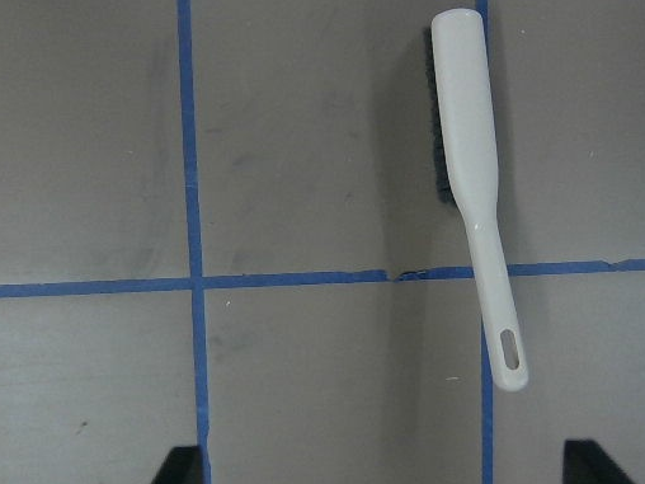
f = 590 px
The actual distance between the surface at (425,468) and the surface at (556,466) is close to 12 centimeters.
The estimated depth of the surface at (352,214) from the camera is 48 centimeters.
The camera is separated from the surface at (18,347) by 47 centimeters.
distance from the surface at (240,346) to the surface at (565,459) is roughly 36 centimeters
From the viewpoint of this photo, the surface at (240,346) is 48 centimeters away.
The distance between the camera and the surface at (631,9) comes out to 48 centimeters.
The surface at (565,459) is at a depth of 14 centimeters.
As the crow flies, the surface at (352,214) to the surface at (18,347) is 28 centimeters.
